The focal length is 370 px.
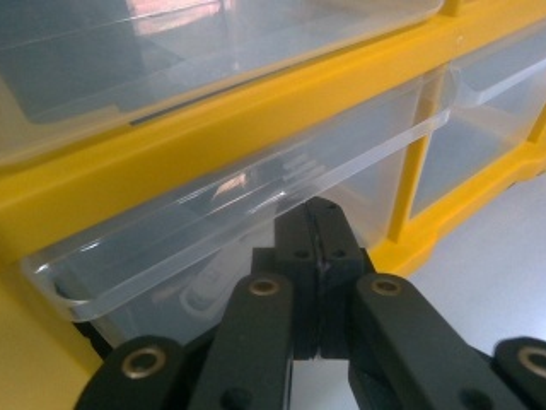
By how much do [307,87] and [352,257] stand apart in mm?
38

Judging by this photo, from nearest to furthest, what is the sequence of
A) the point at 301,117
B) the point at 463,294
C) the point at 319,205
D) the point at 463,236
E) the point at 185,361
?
the point at 185,361, the point at 301,117, the point at 319,205, the point at 463,294, the point at 463,236

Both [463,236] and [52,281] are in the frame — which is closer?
[52,281]

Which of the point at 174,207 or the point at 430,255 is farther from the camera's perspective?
the point at 430,255

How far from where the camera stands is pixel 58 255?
6.7 centimetres

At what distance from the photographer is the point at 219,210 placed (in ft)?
0.243

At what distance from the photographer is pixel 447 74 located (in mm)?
111

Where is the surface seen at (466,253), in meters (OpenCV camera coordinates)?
(0.099, 0.025, 0.190)

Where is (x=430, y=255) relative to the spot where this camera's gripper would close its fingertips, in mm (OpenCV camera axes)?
(73, 18, 77)

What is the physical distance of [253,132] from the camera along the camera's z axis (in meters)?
0.078

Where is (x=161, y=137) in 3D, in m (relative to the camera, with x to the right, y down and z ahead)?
(-0.020, -0.012, 0.067)

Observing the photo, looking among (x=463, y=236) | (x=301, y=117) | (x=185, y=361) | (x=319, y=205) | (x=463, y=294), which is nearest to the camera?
(x=185, y=361)

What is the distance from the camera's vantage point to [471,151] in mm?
182

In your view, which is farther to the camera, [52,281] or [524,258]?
[524,258]

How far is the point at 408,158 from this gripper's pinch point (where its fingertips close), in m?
0.052

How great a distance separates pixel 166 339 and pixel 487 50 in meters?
0.126

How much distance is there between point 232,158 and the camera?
7.8 cm

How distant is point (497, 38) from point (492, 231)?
0.116 m

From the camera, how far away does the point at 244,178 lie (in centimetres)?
7.6

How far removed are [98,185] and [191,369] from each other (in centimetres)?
3.5

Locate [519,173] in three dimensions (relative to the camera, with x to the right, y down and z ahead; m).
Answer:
(0.138, -0.018, 0.207)

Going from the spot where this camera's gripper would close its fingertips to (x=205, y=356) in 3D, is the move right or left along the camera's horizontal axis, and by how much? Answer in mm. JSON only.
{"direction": "left", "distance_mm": 20}

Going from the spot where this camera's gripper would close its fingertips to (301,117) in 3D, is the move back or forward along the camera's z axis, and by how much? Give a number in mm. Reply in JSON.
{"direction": "back", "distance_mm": 30}

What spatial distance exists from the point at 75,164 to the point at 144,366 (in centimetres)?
3.5

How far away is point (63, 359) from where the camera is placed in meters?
0.070

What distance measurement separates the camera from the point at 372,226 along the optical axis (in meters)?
0.159
